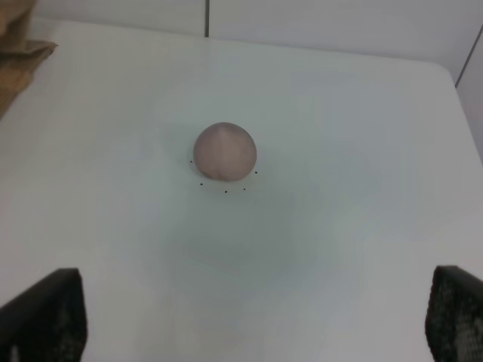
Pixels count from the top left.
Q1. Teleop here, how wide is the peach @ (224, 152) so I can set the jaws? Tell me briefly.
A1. The width of the peach @ (224, 152) is 6.7 centimetres.

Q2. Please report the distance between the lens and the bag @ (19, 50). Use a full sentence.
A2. By my estimate, the bag @ (19, 50) is 58.9 centimetres from the camera.

